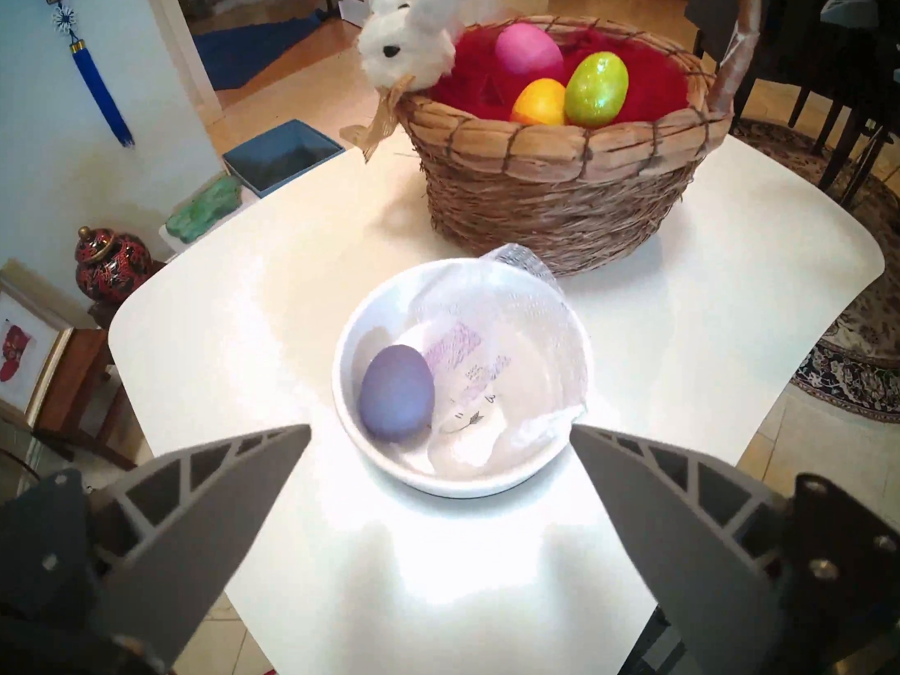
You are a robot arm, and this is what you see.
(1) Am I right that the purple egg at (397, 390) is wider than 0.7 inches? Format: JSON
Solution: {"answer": true}
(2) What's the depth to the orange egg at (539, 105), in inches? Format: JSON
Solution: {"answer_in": 9.2}
